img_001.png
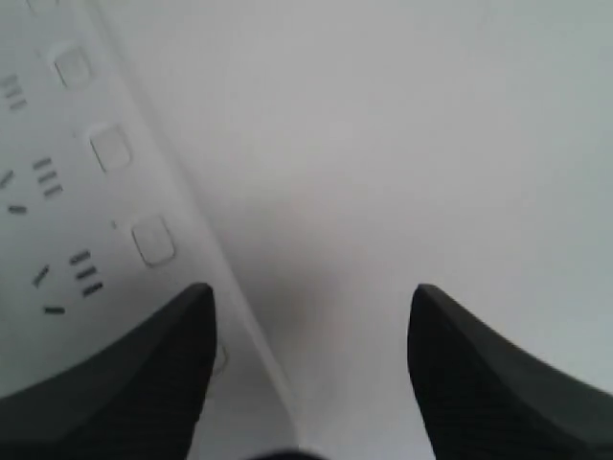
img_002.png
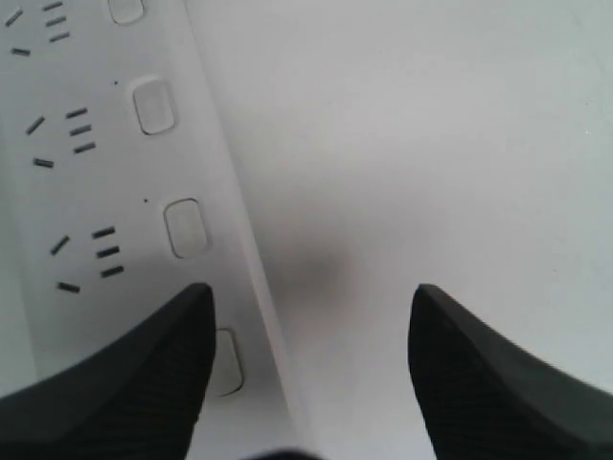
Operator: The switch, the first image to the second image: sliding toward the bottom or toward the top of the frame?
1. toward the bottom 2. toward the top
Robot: 2. toward the top
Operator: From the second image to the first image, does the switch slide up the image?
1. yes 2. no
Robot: 2. no
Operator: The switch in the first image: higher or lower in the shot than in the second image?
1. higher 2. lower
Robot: 2. lower
